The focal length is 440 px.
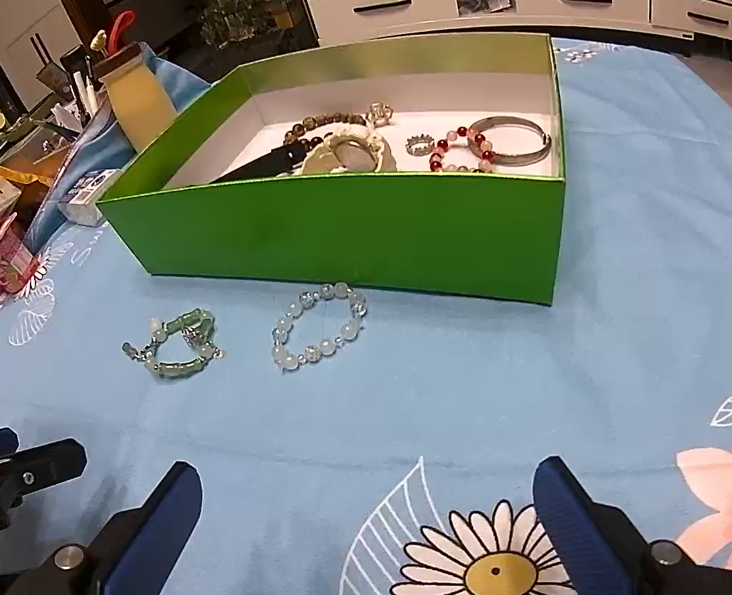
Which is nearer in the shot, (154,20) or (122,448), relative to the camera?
(122,448)

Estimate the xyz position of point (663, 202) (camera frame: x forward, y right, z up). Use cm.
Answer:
(22.8, 18.8, 6.6)

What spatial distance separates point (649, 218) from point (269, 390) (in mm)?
238

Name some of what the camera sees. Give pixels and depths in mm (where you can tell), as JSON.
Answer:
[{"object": "round tabletop", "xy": [661, 322], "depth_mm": 178}, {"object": "silver bangle", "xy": [511, 138]}, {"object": "brown-beaded bracelet", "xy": [323, 122]}, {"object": "yellow bottle", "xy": [136, 101], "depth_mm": 426}, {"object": "green box", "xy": [348, 230], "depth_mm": 202}, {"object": "red-beaded bracelet", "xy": [451, 155]}]

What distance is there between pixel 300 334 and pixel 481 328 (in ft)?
0.30

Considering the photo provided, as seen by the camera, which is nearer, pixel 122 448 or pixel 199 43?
pixel 122 448

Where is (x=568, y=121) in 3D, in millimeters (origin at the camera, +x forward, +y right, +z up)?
(304, 160, 145)

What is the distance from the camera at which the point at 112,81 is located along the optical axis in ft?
1.30

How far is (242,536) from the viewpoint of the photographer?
161mm

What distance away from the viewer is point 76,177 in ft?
1.36

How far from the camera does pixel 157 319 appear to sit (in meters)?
0.26

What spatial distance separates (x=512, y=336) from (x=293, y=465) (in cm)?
11.5

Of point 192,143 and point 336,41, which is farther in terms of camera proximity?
point 336,41

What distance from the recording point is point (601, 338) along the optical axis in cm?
18.2

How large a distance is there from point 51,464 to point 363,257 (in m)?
0.18

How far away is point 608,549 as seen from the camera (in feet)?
0.22

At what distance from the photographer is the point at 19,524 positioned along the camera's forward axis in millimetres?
183

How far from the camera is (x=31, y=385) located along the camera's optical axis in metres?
0.26
